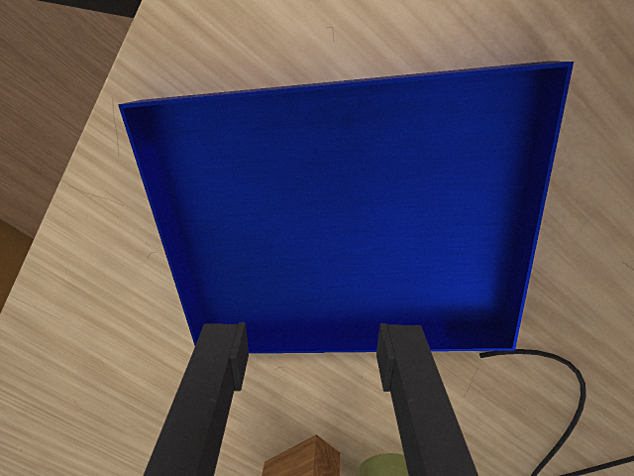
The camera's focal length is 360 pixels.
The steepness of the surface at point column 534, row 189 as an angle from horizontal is 90 degrees.
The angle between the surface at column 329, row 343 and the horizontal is 90 degrees.
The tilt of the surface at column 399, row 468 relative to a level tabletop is 87 degrees.
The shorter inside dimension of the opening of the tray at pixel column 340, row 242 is 0.18 metres.
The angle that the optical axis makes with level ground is 63 degrees.
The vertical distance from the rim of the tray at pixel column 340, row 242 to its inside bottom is 0.02 metres.
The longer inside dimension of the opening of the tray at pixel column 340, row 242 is 0.23 metres.
